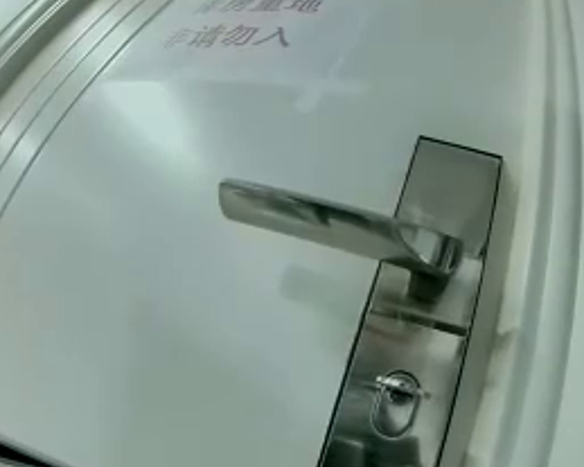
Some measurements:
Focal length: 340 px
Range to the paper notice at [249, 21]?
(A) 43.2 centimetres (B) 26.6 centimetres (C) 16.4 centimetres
A

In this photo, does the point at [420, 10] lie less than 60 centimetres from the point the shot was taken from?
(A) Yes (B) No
A

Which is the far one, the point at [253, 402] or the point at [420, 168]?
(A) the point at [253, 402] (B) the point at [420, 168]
B

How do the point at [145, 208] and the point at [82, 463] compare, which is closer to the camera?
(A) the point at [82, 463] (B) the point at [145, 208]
A

